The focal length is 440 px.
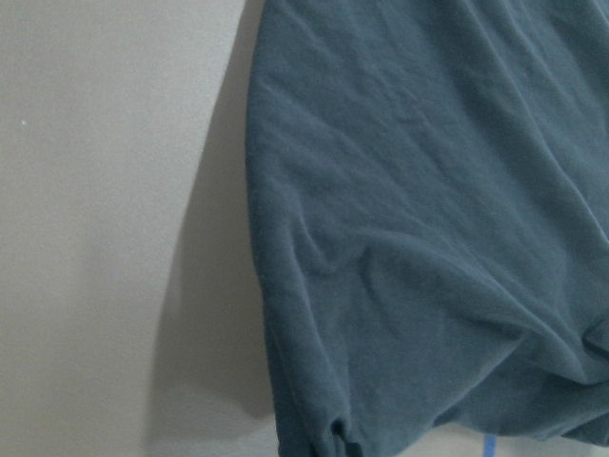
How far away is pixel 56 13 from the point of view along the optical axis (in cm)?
16.3

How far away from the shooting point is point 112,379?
15.7 cm

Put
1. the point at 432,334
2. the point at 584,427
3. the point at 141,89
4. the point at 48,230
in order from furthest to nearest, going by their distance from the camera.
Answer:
the point at 584,427
the point at 432,334
the point at 141,89
the point at 48,230

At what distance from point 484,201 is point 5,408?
0.246m

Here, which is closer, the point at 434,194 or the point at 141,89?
the point at 141,89

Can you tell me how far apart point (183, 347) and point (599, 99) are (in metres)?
0.362

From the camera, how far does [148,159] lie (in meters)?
0.174

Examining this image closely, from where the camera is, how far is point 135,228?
0.168 m

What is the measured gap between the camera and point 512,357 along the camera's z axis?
25.7 cm

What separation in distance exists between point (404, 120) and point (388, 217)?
58 mm

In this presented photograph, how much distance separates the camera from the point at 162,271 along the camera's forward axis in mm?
171

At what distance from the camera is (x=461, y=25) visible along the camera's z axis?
0.270 m

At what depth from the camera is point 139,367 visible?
163 millimetres

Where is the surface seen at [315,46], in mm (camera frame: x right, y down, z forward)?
(5, -92, 219)

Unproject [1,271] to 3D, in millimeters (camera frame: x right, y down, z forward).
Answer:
(-99, 13, 144)

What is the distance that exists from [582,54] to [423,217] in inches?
8.92

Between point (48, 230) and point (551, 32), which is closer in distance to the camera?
point (48, 230)

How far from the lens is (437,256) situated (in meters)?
0.224

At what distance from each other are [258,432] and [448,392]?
103 millimetres

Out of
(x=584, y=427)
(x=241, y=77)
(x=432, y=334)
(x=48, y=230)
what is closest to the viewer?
(x=48, y=230)

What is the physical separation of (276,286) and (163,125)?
0.079 metres

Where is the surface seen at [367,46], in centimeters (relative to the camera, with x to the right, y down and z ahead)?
(3.3, -9.8, 23.5)

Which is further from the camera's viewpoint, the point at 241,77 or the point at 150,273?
the point at 241,77
